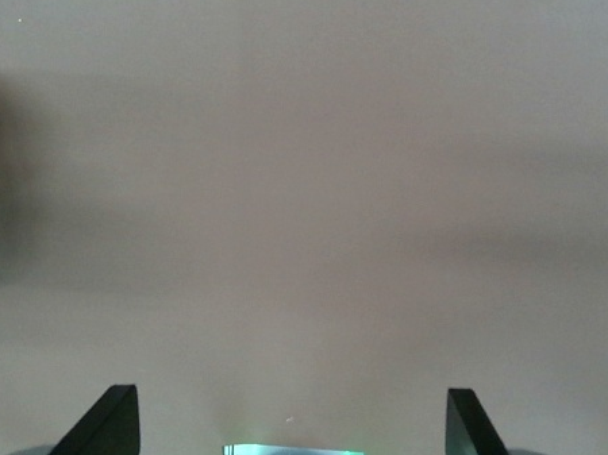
depth at the surface at [428, 272] (metres) = 0.605
the surface at [60, 176] to the surface at [218, 377] straight line (metres) = 0.309
camera-to-surface at [462, 23] distance (metres) = 0.501
